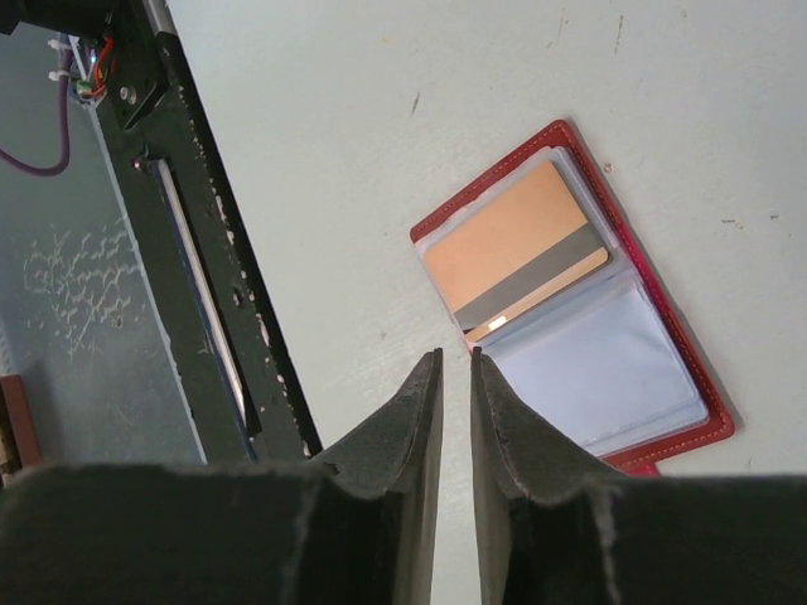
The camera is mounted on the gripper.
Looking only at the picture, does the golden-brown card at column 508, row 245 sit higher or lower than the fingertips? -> higher
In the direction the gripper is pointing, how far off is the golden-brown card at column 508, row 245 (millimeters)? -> 106 millimeters
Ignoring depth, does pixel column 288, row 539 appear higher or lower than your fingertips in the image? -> lower
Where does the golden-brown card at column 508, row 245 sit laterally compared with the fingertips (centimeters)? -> right by 2.5 centimeters
